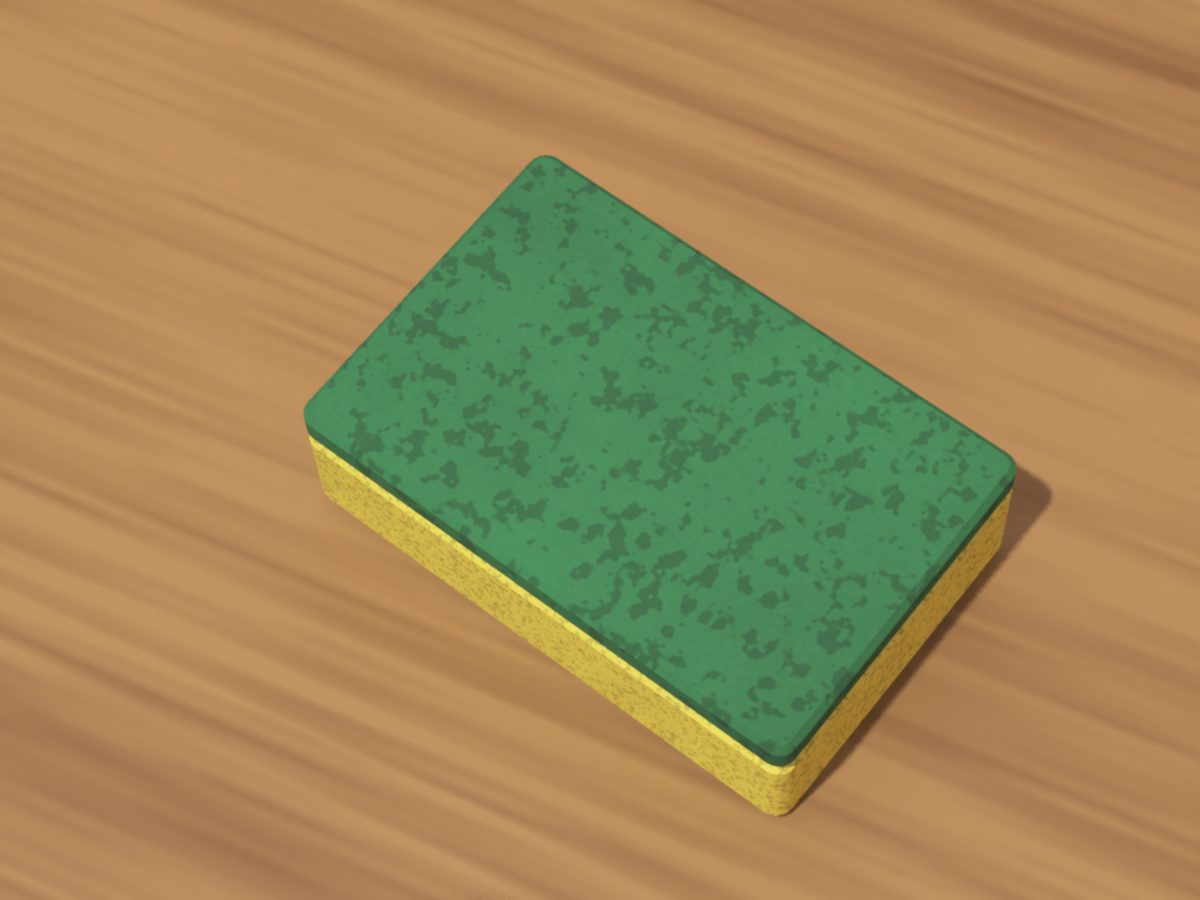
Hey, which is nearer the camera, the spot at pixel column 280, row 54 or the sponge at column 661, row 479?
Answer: The sponge at column 661, row 479
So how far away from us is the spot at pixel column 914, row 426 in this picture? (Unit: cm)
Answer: ~40.7 centimetres
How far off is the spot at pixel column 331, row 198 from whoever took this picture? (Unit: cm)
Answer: ~45.8 centimetres
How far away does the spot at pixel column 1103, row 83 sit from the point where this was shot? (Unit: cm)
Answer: ~46.3 centimetres
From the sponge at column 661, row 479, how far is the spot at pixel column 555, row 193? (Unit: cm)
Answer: ~4.9 centimetres
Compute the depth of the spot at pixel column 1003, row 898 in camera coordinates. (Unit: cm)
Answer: ~40.3 centimetres
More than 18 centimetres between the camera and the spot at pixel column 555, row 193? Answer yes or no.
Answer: Yes
